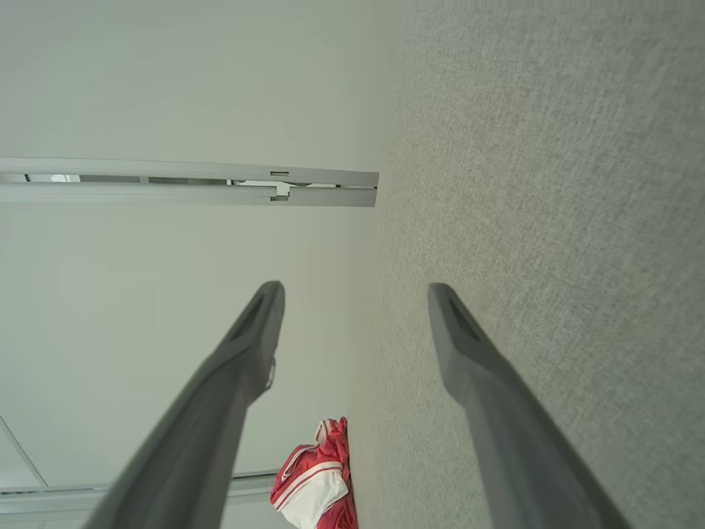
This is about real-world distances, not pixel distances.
measured distance the point at (312,152) to the point at (595,170): 62 centimeters
the point at (535,157) depth from viewpoint: 15 centimeters
depth difference (the point at (591,341) farther than the point at (700,164)): 4 centimeters
the point at (595,170) observed depth: 13 centimeters
viewer distance to the point at (115,278): 69 centimeters
depth at the point at (312,152): 70 centimeters
the point at (700,164) to the point at (591,341) straight line: 7 centimeters
viewer distance to the point at (69,173): 59 centimeters
